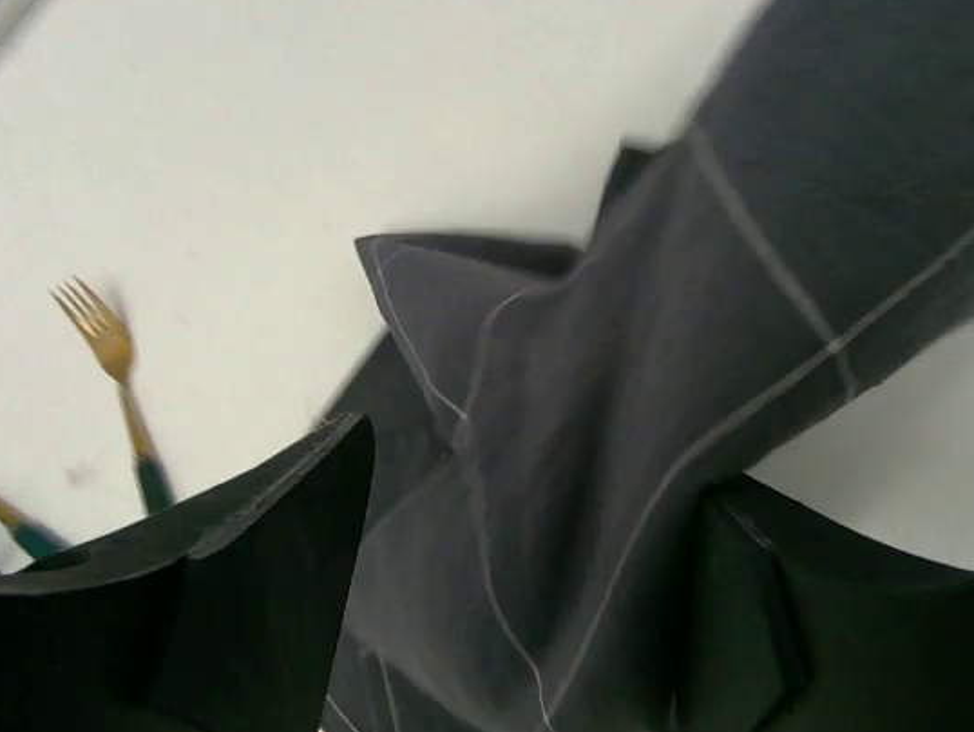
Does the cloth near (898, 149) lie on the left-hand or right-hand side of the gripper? Right
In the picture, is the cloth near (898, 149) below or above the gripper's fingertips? Above
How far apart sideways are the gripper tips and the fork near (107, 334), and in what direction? Left: 9.2 inches
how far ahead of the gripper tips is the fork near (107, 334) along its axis About 6.9 inches
